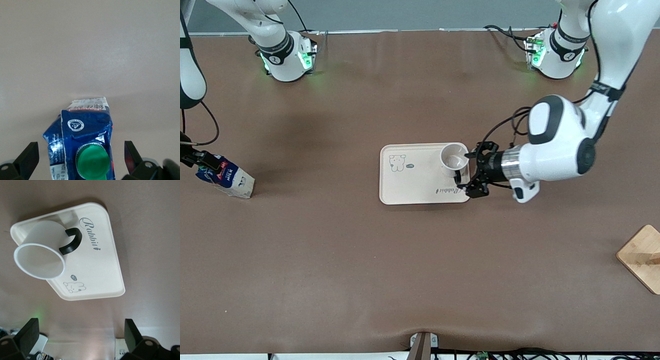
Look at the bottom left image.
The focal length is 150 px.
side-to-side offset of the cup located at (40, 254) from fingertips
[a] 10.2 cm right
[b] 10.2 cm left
[b]
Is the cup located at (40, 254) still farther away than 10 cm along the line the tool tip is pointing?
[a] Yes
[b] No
[a]
